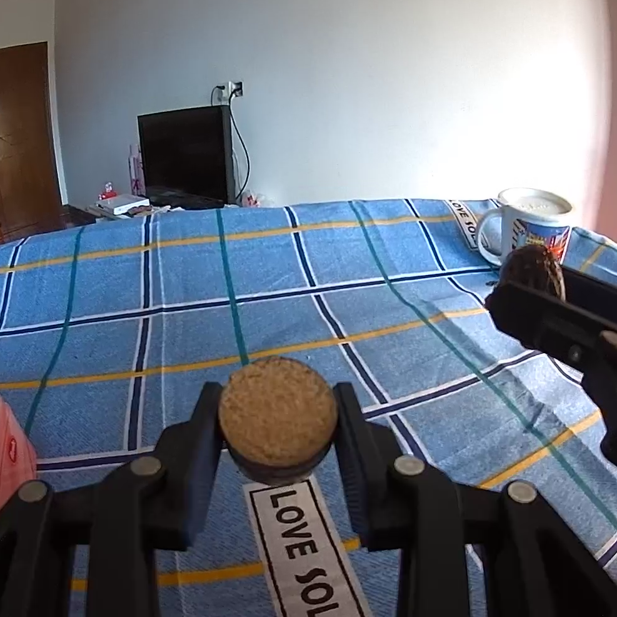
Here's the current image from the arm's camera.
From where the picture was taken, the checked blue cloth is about 11 inches away.
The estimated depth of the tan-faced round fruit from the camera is 4 inches.
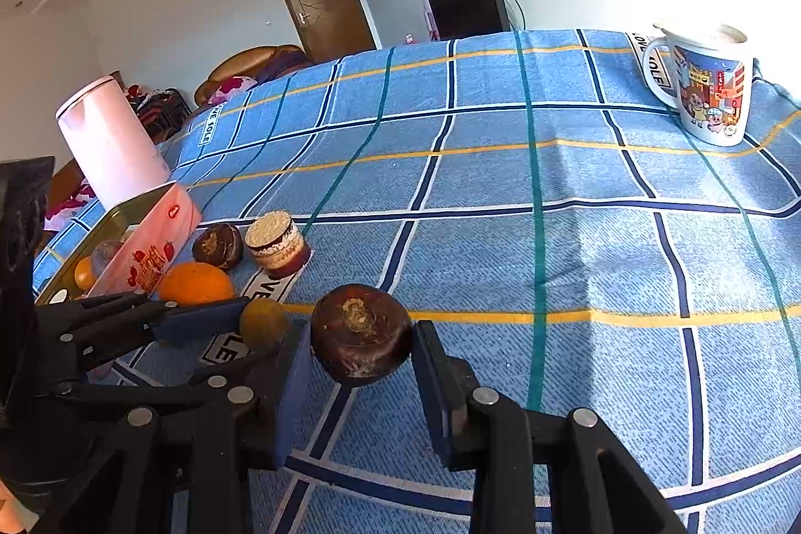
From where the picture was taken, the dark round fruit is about 4 inches away.
